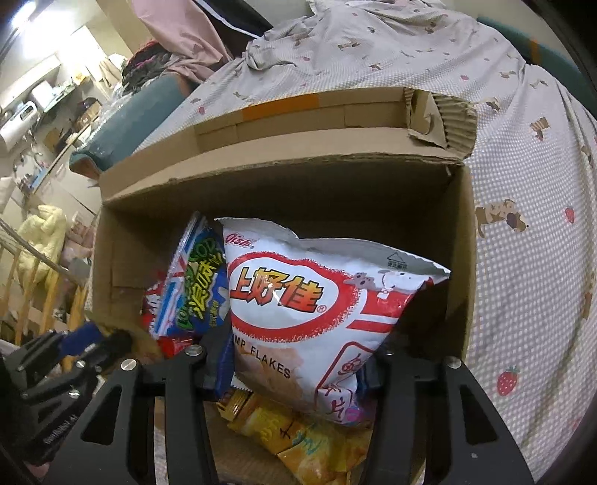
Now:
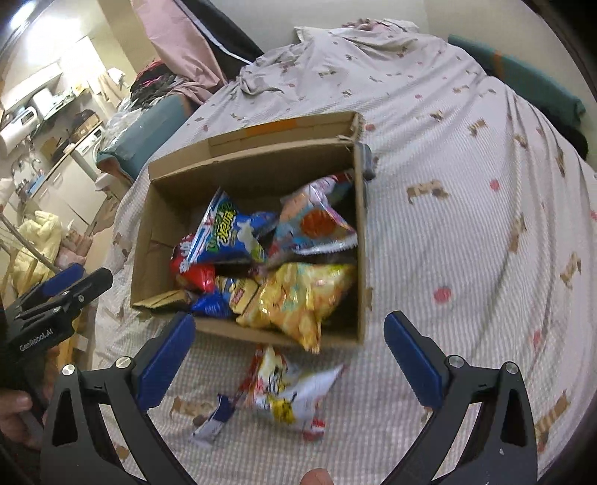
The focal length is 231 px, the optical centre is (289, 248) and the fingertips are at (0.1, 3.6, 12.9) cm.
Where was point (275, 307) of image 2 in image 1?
[283, 435]
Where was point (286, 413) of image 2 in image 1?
out of view
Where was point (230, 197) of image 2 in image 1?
[211, 228]
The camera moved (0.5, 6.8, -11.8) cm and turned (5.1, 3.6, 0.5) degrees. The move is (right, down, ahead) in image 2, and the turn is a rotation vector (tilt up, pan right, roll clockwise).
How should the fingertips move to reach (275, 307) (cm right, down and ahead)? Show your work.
In image 1: (283, 435)
Lens distortion: too large to triangulate
Estimated depth ≈ 21.3 cm
Right of the camera ≈ -1.3 cm
Down from the camera ≈ 5.6 cm
From the fingertips = (right, down, depth) − fingertips = (-1.3, 5.6, 21.3) − (0.1, 3.6, 12.9) = (-1.4, 2.0, 8.4) cm
Between the fingers? no
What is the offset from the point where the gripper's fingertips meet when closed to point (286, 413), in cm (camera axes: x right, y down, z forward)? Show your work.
In image 1: out of view, so can't triangulate
Estimated depth ≈ 16.0 cm
Right of the camera ≈ -0.3 cm
Down from the camera ≈ 14.2 cm
From the fingertips = (right, down, depth) − fingertips = (-0.3, 14.2, 16.0) − (0.1, 3.6, 12.9) = (-0.4, 10.6, 3.1) cm
Between the fingers? no
